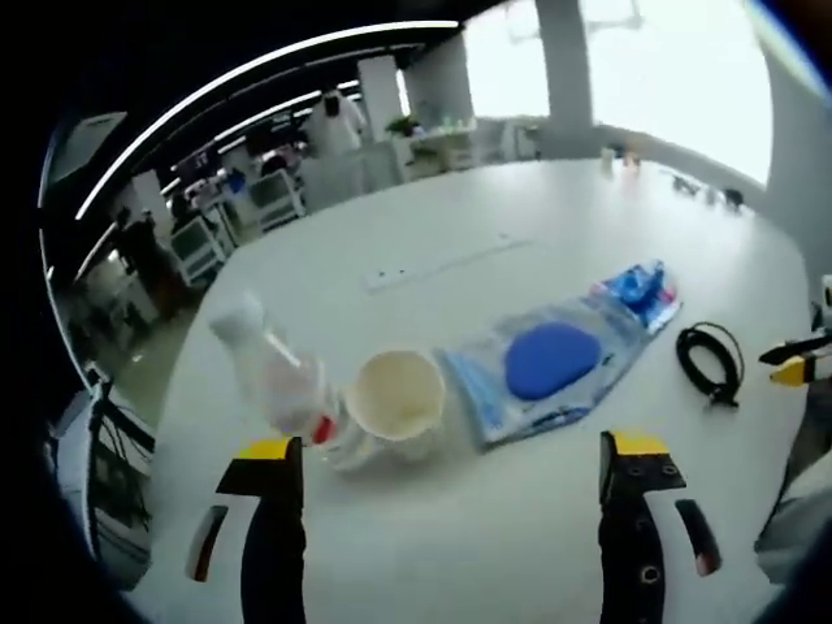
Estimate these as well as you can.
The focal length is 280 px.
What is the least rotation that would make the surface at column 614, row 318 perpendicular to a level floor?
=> 68 degrees.
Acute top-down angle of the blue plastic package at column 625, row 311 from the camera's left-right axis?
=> 19 degrees.
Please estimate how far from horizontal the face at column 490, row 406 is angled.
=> 10 degrees.
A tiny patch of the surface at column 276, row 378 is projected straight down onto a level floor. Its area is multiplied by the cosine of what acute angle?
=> 68 degrees.
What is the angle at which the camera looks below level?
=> 40 degrees.
